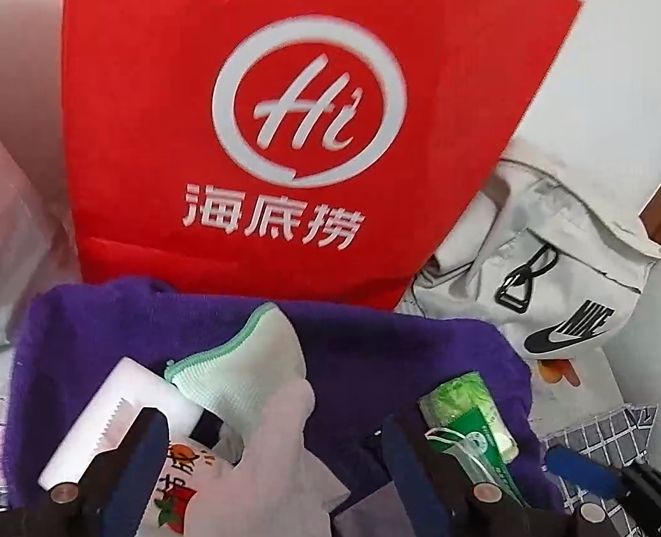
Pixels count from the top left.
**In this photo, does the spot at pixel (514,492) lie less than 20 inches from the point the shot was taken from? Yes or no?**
Yes

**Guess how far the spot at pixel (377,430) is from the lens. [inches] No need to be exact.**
~9 inches

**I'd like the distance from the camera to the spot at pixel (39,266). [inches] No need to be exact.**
~7 inches

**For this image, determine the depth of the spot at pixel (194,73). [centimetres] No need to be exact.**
~14 centimetres

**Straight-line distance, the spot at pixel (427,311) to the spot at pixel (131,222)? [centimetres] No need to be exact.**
~25 centimetres

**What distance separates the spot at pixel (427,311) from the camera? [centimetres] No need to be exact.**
~34 centimetres

